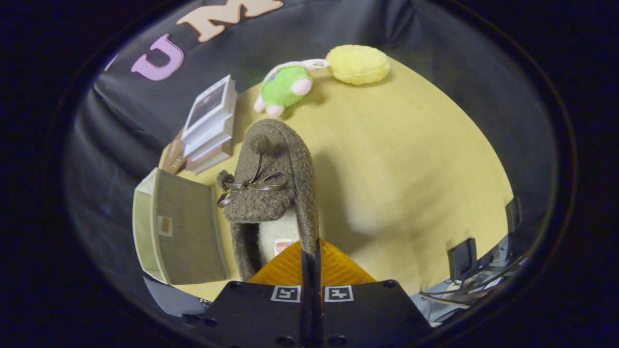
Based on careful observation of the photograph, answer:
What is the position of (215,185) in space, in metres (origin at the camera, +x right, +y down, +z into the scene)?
(-0.253, 0.035, 0.396)

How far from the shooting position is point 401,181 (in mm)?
256

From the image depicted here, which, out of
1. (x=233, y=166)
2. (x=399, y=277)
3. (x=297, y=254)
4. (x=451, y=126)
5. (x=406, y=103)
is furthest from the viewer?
(x=233, y=166)

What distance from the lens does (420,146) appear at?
0.879 ft

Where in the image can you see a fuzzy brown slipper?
(272,181)

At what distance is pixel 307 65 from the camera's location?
34.5cm

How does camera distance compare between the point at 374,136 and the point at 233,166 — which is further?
the point at 233,166

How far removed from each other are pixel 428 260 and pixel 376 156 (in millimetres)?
236

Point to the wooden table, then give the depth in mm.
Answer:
(407,161), 267 mm

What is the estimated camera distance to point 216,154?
39.5 centimetres

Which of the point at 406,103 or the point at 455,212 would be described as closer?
the point at 455,212

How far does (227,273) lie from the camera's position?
27.9 cm

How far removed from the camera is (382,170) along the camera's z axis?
277 millimetres

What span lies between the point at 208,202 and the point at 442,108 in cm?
63.3

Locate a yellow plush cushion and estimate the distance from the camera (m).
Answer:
(358, 64), 0.312 m

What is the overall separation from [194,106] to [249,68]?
1.157 ft

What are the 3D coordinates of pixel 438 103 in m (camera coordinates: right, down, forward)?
(0.318, -0.207, 0.287)

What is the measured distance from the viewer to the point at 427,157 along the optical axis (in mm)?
254

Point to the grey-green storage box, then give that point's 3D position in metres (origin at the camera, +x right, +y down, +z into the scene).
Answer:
(180,227), at (-0.252, 0.117, 0.237)

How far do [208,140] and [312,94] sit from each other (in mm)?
320

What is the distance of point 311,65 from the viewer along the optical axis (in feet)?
1.129
